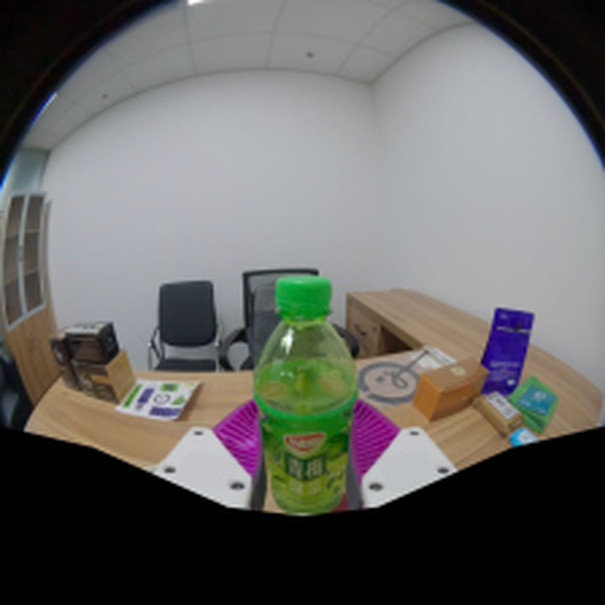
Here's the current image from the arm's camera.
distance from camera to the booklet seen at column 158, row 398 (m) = 0.392
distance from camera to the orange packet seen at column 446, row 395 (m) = 0.313
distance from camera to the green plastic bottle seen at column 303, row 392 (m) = 0.094
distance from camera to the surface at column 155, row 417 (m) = 0.335
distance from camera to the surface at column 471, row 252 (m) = 0.806
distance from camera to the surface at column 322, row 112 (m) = 1.239
